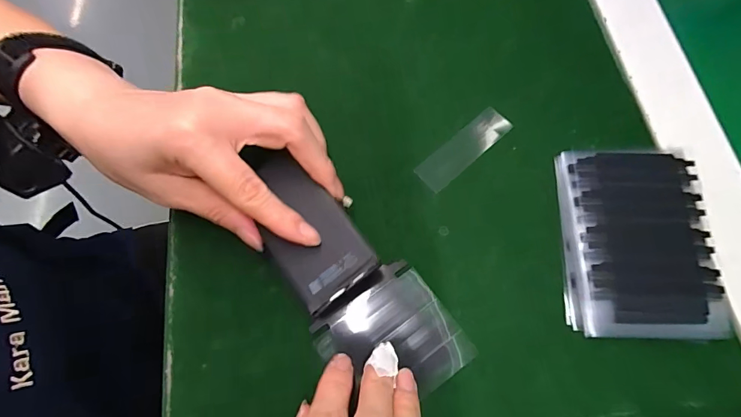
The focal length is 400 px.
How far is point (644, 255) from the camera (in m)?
0.22
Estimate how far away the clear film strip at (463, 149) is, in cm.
25.3
